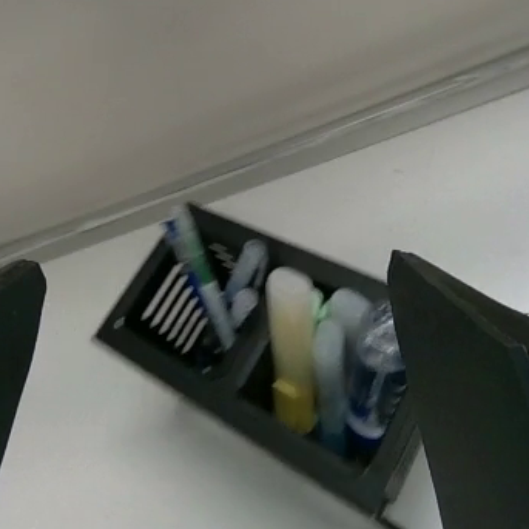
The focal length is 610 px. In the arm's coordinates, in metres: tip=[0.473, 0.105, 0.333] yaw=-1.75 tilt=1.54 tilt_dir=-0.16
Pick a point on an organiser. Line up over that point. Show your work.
Organiser: pixel (156, 326)
Spot straight below the gripper: (360, 460)
Offset right in the image: about -0.123 m
Offset up in the image: about 0.097 m
Image right, in the arm's axes = (cos(yaw), sin(yaw)) = (cos(-1.75), sin(-1.75)) = (-0.178, -0.984)
Image up, in the arm's axes = (-sin(yaw), cos(yaw)) = (0.984, -0.178)
Move = offset right * image right + offset up * image up = -0.123 * (-0.178, -0.984) + 0.097 * (0.984, -0.178) = (0.117, 0.104) m
Target = tip + move = (0.473, 0.105) + (0.117, 0.104) = (0.590, 0.209) m
Distance to move = sqrt(0.117^2 + 0.104^2) = 0.157 m
Lined up before the move (within 0.02 m)? 0.157 >= 0.02, so no
